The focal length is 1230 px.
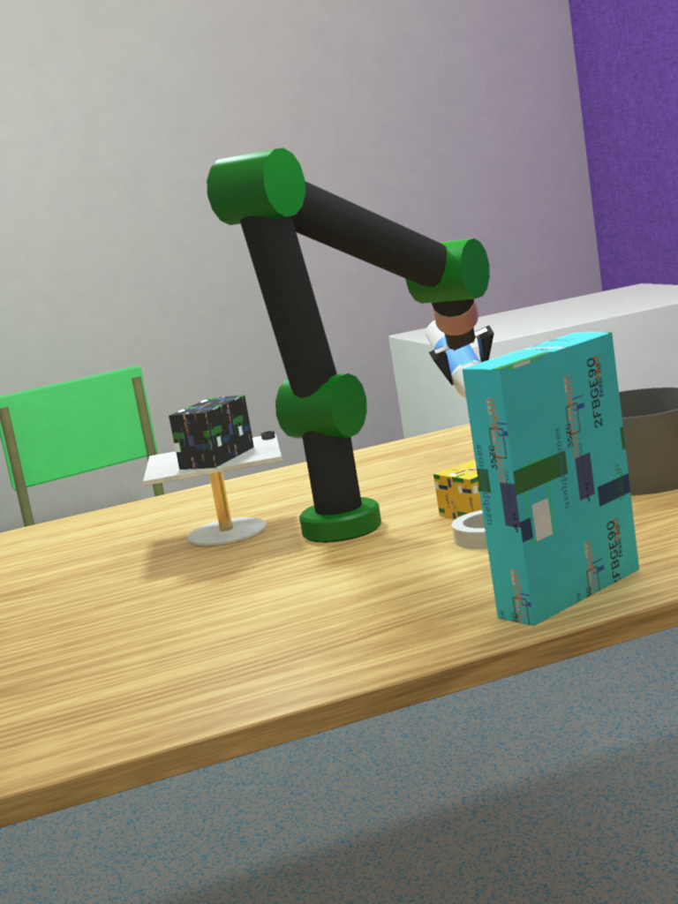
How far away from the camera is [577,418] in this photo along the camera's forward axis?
1.36 metres

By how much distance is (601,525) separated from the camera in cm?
140.4

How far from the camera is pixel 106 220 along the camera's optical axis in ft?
13.67

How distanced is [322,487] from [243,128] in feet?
9.39

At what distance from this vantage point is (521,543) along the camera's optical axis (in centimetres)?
131.8

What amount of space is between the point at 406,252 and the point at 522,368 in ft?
1.82

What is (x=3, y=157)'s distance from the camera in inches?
156.80

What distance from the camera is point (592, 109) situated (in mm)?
4990

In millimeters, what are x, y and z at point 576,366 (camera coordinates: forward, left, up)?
(1358, -262, 94)

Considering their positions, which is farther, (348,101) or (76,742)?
(348,101)

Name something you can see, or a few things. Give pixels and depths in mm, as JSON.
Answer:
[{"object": "box", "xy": [211, 432], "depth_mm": 1793}]

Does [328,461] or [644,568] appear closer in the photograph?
[644,568]

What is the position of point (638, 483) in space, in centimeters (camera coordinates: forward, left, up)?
(175.1, -42.8, -4.5)

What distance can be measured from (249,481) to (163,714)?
1.00 metres

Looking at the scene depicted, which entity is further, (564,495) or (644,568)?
(644,568)

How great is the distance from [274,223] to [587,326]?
1.66m

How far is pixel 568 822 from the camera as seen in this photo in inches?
92.86

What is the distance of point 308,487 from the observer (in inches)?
83.61
